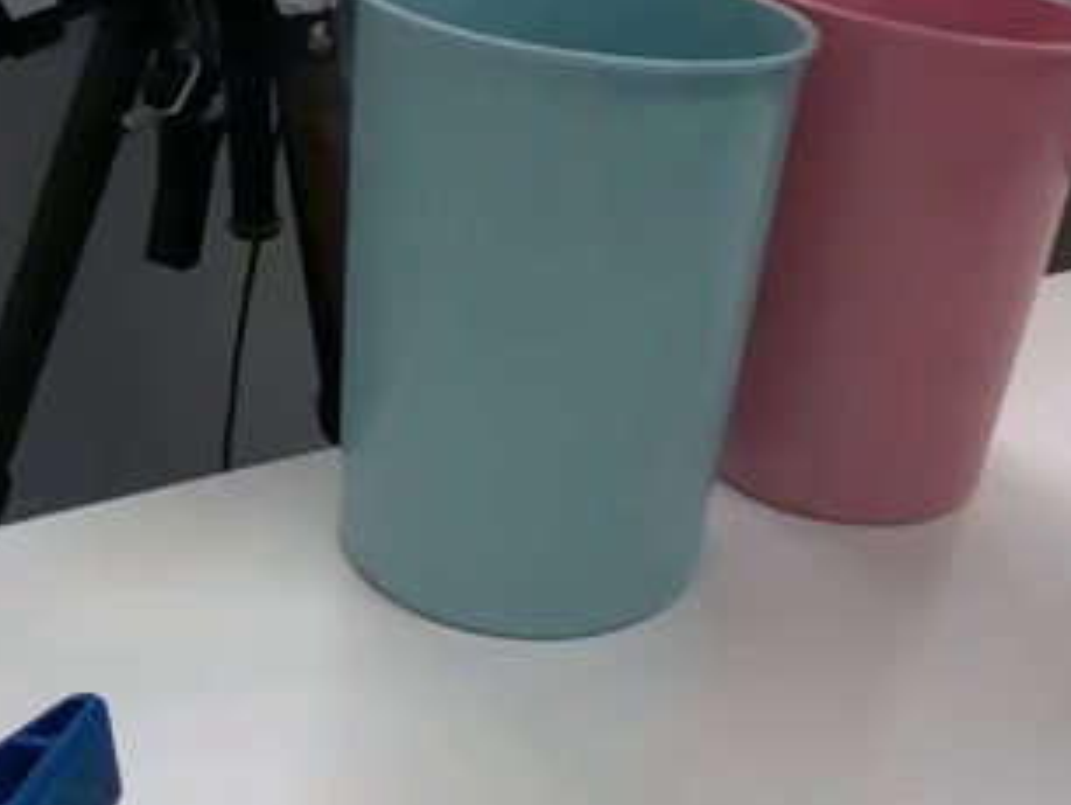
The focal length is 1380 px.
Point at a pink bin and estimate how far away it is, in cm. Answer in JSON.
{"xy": [925, 176], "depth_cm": 51.7}
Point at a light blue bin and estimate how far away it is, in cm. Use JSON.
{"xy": [558, 232], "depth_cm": 41.2}
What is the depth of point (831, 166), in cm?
52.4
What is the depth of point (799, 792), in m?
0.438
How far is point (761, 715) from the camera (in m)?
0.470
